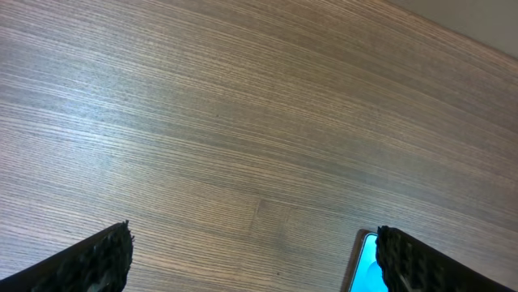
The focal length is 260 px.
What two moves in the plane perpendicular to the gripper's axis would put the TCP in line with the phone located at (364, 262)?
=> Depth aside, aligning with the phone located at (364, 262) needs a move of 5 in right and 8 in down.
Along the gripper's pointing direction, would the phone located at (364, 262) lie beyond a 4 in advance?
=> yes
